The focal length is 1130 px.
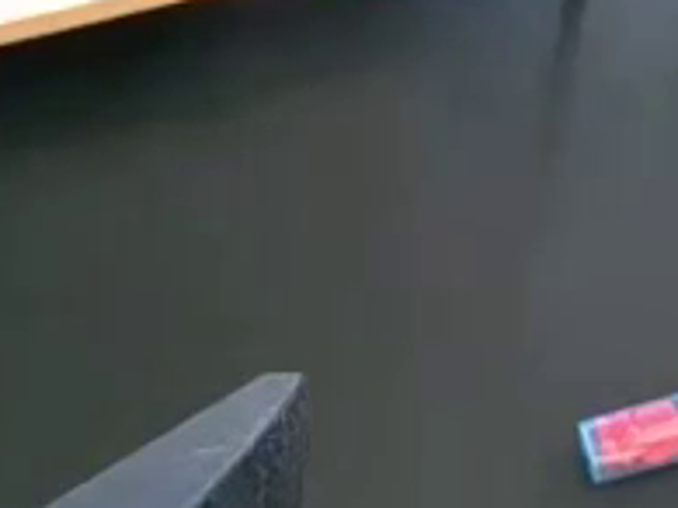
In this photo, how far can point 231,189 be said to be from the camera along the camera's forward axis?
1.563ft

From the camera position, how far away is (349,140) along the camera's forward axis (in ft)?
1.57

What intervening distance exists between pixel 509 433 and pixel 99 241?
0.18m

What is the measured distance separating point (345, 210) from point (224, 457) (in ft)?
1.24

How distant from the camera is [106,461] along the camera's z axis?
43.1 cm

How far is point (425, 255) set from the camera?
1.473 ft

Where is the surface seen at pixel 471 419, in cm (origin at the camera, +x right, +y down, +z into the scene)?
(5.0, 6.1, 41.5)

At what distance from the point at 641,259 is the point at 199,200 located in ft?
0.59

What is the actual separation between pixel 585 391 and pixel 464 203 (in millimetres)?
94

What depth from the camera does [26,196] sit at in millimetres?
490

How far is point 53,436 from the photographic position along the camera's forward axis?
0.44 metres

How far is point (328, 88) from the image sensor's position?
493mm

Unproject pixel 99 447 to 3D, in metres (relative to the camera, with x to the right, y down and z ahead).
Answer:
(-0.085, 0.070, 0.433)

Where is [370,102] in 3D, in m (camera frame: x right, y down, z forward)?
(0.015, -0.065, 0.487)

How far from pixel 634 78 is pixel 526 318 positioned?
122mm

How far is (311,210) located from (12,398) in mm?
132

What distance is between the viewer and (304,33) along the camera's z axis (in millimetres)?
509

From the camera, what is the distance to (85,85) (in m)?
0.51
